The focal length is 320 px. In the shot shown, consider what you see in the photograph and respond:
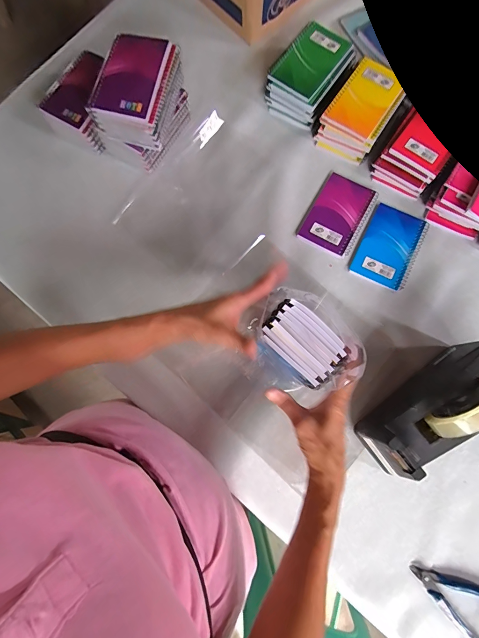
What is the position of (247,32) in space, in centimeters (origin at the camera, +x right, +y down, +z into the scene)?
(1.5, -52.4, 58.9)

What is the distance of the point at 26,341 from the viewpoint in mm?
311

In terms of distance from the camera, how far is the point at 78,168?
22.29 inches

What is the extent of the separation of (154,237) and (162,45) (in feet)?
0.899

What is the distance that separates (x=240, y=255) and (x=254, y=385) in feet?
0.661

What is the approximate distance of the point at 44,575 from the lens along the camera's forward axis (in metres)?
0.161

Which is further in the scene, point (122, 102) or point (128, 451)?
point (122, 102)

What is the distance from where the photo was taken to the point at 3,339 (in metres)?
0.307

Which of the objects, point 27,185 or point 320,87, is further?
point 27,185

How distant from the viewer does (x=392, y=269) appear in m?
0.514

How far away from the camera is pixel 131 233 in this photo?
524 millimetres

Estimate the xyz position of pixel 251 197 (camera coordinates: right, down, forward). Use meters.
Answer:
(0.020, -0.206, 0.548)

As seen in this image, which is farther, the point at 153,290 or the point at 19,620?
the point at 153,290

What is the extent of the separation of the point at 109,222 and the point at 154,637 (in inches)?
20.36

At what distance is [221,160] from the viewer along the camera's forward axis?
55.5cm

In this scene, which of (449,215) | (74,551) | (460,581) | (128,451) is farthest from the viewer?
(449,215)

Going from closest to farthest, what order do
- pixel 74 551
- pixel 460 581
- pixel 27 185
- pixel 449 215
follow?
pixel 74 551, pixel 460 581, pixel 449 215, pixel 27 185

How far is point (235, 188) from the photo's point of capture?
1.811 ft

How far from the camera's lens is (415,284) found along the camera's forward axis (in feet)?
1.671

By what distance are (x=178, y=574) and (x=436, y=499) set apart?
371 millimetres

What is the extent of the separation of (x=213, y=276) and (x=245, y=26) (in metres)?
0.473

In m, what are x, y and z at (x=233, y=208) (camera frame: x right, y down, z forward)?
(-0.010, -0.188, 0.546)

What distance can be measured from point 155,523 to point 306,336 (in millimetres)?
230
